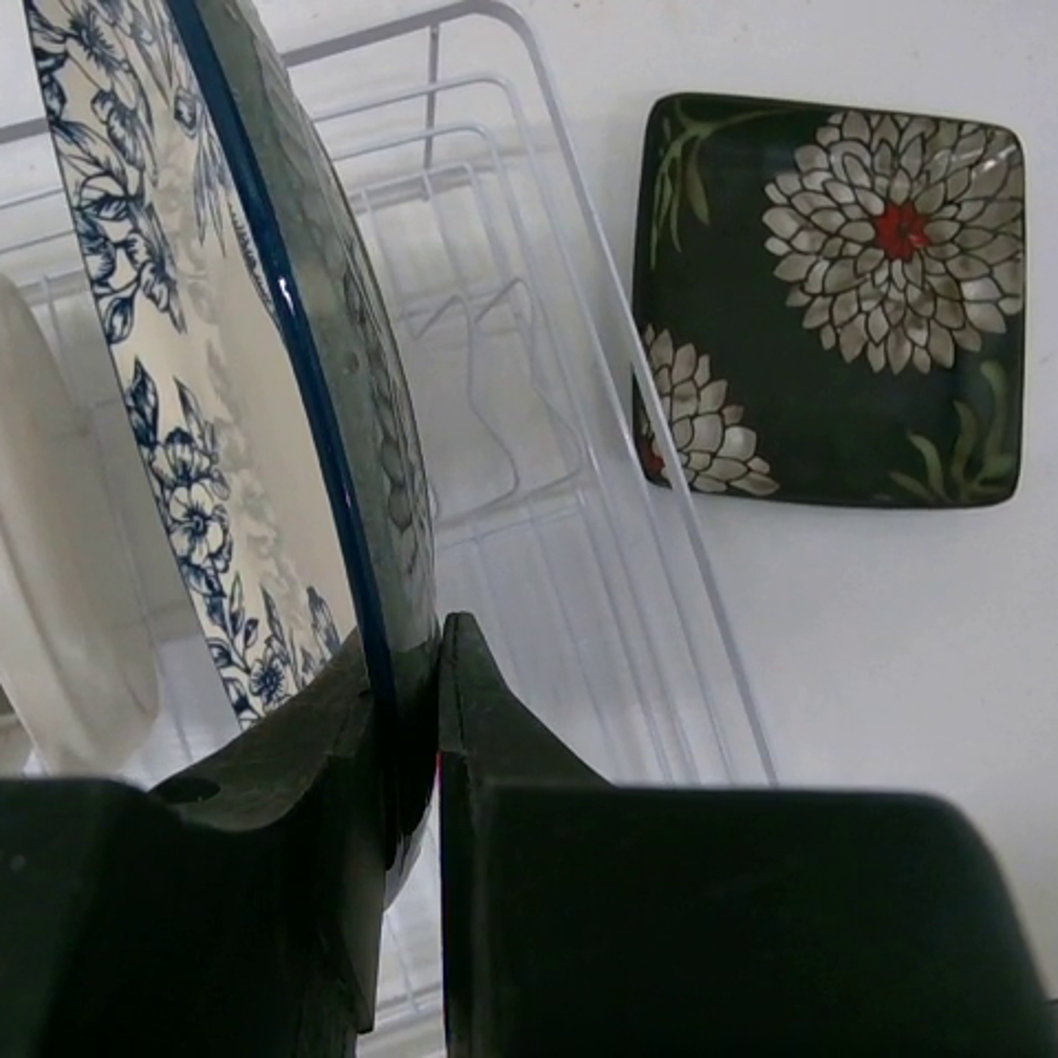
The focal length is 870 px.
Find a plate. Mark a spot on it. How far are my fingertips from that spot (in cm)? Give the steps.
Where the fingertips would meet: at (419, 634), depth ~ 14.9 cm
Plate: at (834, 252), depth ~ 42.9 cm
Forward = object depth - fingertip depth = 42.9 - 14.9 = 28.0 cm
Right of the fingertips ~ 19.6 cm
Down from the fingertips ~ -15.4 cm
Straight-line distance = sqrt(forward**2 + right**2 + down**2) = sqrt(28.0**2 + 19.6**2 + (-15.4)**2) = 37.5 cm
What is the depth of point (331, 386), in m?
0.101
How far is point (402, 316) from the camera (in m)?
0.419
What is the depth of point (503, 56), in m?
0.430
